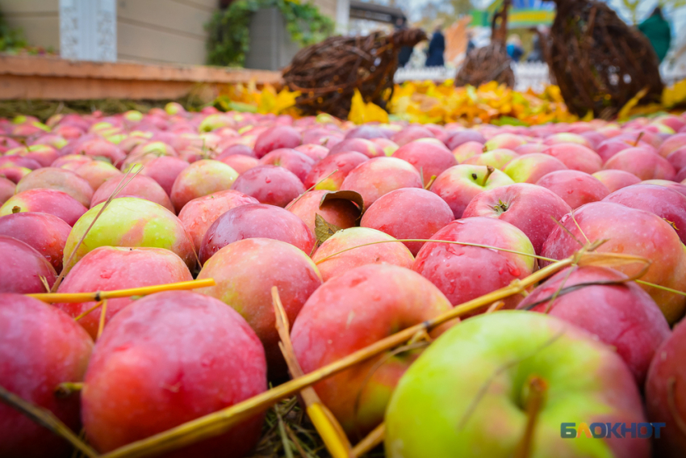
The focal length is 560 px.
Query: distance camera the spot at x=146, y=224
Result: Maybe 28.6 cm.
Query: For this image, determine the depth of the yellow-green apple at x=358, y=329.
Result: 24.1 cm, roughly.
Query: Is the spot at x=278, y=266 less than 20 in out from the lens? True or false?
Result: true
